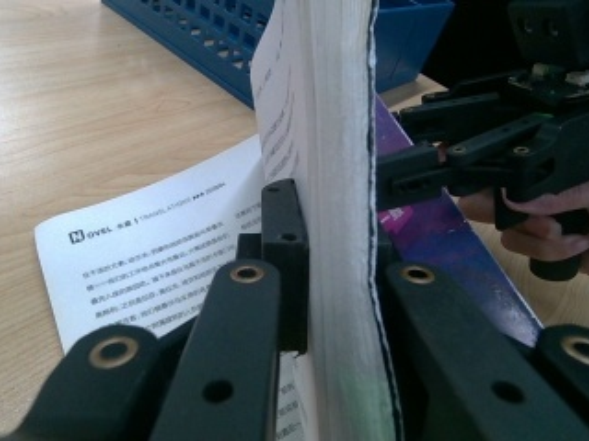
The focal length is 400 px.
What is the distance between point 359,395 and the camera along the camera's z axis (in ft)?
0.22

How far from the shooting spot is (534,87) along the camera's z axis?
7.26 inches

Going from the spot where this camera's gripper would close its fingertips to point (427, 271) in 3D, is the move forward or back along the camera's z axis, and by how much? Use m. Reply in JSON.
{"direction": "back", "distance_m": 0.040}

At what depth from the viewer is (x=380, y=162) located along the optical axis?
0.17 metres

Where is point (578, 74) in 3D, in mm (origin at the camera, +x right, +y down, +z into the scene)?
(121, -62, 172)

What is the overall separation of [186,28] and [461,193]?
287 millimetres

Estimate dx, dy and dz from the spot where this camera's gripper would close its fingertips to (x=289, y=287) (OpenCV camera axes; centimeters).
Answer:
(-0.3, 1.8, -2.9)

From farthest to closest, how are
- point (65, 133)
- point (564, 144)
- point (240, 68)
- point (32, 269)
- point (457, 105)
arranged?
point (240, 68), point (65, 133), point (457, 105), point (32, 269), point (564, 144)

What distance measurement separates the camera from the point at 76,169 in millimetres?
227

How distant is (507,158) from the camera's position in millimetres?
154

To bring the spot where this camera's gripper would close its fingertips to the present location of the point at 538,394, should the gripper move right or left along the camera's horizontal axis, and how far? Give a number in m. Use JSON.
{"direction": "right", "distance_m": 0.026}

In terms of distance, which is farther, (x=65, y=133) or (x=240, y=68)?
(x=240, y=68)

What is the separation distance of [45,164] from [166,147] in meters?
0.07

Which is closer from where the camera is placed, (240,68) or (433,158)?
(433,158)

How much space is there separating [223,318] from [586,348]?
51 mm

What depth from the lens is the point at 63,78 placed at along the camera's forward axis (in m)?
0.29

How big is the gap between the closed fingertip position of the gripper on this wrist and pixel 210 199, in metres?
0.14

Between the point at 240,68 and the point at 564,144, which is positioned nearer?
the point at 564,144

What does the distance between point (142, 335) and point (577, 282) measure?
0.32 meters

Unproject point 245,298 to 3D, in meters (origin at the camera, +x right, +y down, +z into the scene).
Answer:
(-0.008, 0.013, 0.065)

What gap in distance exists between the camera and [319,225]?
0.244ft

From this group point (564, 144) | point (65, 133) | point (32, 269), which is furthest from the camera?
point (65, 133)

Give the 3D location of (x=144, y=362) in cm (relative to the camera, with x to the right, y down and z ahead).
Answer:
(-2.2, 2.1, 5.7)

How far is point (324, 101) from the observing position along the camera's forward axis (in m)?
0.07

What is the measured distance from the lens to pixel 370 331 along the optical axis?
0.07 meters

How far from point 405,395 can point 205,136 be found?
252 mm

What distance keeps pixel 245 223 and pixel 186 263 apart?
0.142 feet
